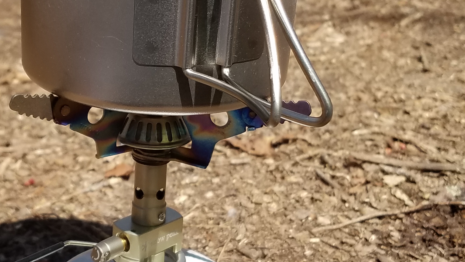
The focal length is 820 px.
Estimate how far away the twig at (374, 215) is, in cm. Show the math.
Endpoints: (316, 228), (433, 203)
True span ≈ 7.9 cm
Span in pixels = √((433 - 316)² + (228 - 203)²) = 120 px
Depth = focal length · true span / span in pixels = 820 · 7.9 / 120 = 54.0 cm
